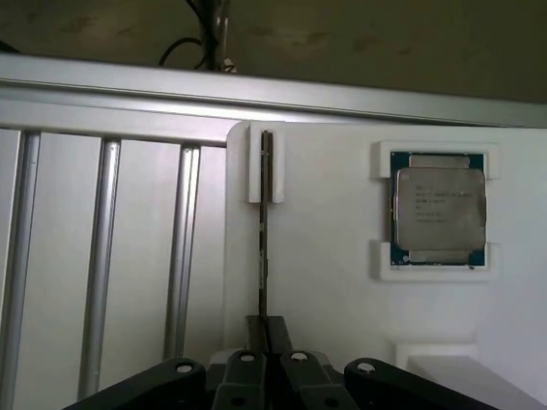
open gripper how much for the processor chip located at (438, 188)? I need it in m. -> 0.044 m
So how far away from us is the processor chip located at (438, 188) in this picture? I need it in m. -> 0.177 m
